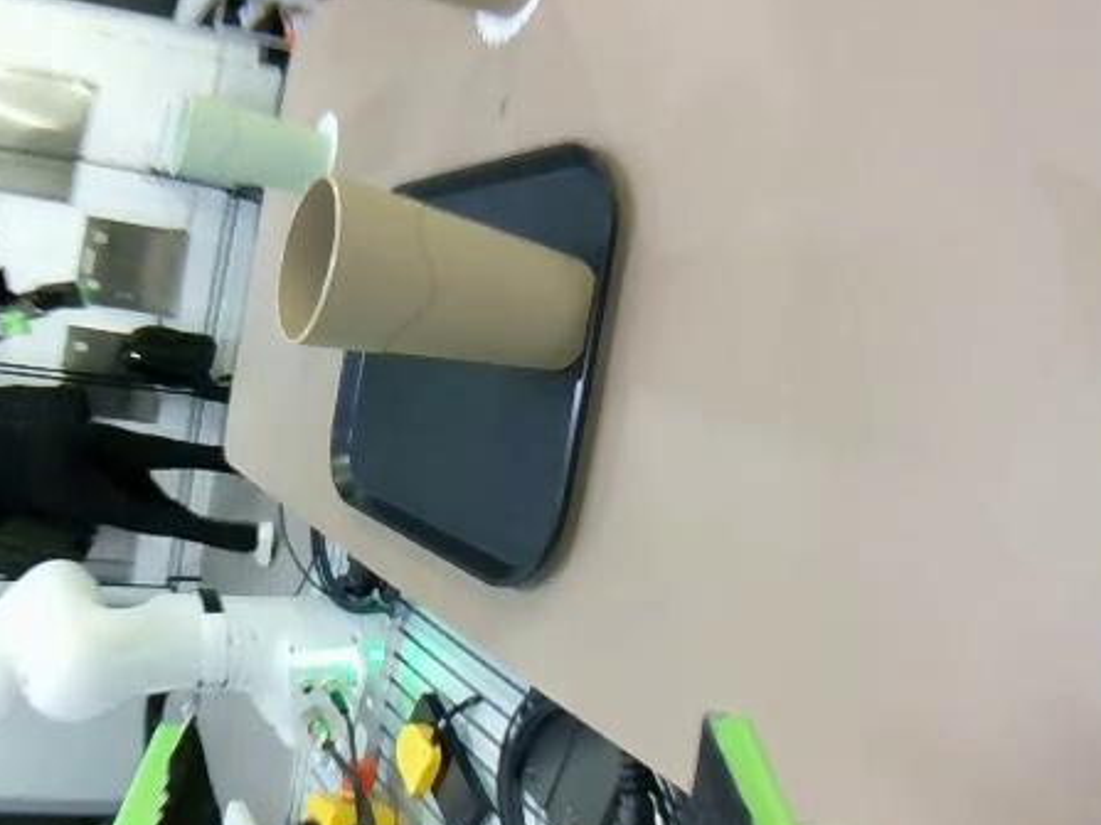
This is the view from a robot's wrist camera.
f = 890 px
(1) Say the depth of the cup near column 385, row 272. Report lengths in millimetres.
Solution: 402 mm
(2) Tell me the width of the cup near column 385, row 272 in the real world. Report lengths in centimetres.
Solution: 7.2 cm
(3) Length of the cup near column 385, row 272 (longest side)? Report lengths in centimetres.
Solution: 16.4 cm
